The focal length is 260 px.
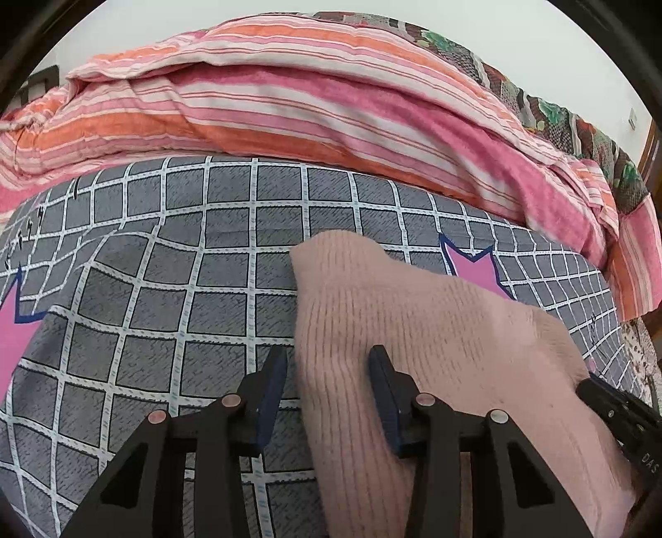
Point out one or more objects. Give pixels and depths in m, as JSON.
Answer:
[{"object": "grey checked bedsheet", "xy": [165, 269], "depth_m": 0.158}, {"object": "pale pink knitted garment", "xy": [435, 352], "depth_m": 0.125}]

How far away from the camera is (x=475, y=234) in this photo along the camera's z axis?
23.7 centimetres

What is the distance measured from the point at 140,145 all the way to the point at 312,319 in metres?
0.311

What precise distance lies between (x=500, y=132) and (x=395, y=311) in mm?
280

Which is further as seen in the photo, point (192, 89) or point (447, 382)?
point (192, 89)

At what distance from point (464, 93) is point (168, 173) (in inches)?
12.91

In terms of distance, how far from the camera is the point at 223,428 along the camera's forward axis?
0.210 feet

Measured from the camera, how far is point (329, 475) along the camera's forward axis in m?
0.081

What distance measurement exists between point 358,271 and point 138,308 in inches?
5.72

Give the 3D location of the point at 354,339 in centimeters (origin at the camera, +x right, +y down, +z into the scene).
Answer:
(1.3, 2.6, 12.3)

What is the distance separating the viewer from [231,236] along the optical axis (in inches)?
7.38

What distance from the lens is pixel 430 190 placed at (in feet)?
0.895

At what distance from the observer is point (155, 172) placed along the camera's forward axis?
0.173m

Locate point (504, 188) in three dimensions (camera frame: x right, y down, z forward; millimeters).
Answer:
(231, -128, 254)

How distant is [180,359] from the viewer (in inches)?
4.81

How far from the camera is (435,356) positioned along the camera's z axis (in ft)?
0.404

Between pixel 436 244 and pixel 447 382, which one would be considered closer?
pixel 447 382

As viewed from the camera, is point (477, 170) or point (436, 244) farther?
point (477, 170)
